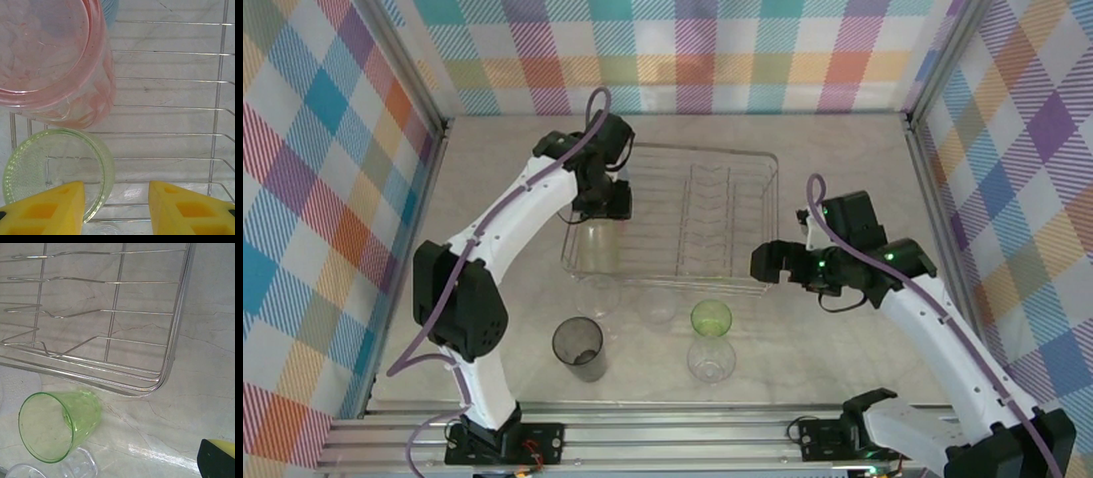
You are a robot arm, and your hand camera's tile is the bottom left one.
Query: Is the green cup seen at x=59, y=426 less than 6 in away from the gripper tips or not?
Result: no
